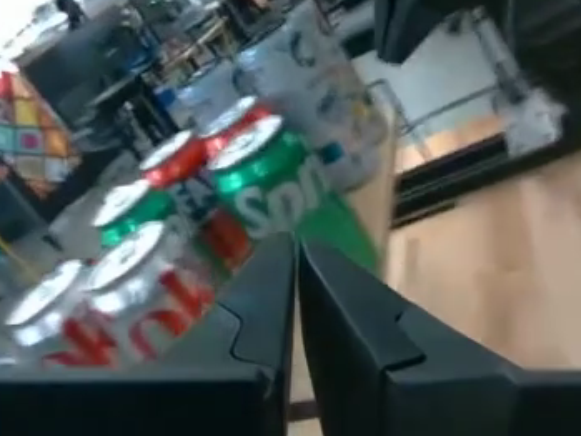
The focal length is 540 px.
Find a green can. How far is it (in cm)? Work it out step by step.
Pixel: (272, 185)
Opposite edges: (256, 240), (329, 185)
Size in pixels = sqrt((329 - 256)^2 + (240 - 185)^2) = 91 px
Actual size ≈ 5.6 cm
Depth = focal length * actual size / size in pixels = 540 * 5.6 / 91 = 33.2 cm
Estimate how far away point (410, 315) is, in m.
0.070
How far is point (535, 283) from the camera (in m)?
0.464
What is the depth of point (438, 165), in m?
0.690
